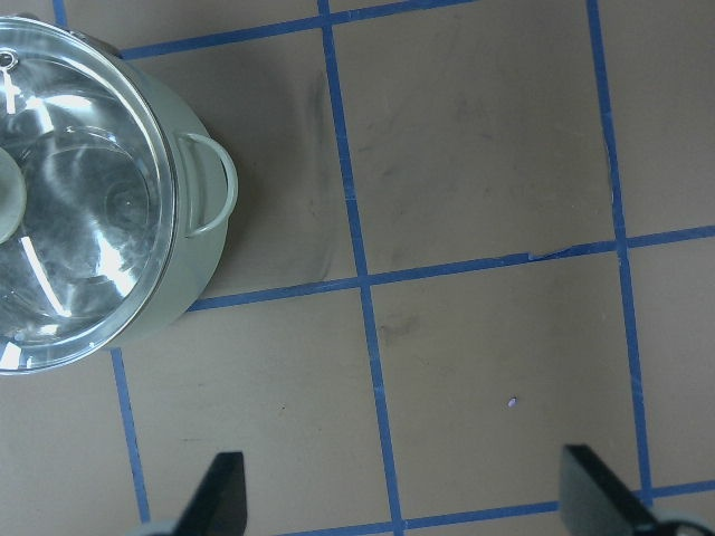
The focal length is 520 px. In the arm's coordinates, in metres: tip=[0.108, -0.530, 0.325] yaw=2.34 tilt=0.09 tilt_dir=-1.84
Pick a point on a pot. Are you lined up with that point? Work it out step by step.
Pot: pixel (120, 189)
Spot straight below the gripper: (390, 324)
Error right in the image ~ -0.223 m
Error up in the image ~ 0.123 m
Image right, in the arm's axes = (cos(yaw), sin(yaw)) = (cos(2.34), sin(2.34)) = (-0.696, 0.718)
Image up, in the arm's axes = (-sin(yaw), cos(yaw)) = (-0.718, -0.696)
Move = error right * image right + error up * image up = -0.223 * (-0.696, 0.718) + 0.123 * (-0.718, -0.696) = (0.067, -0.246) m
New position = tip + move = (0.108, -0.530) + (0.067, -0.246) = (0.175, -0.776) m
Distance to move = sqrt(0.067**2 + (-0.246)**2) = 0.255 m
Lined up (within 0.02 m)? 0.255 >= 0.02, so no
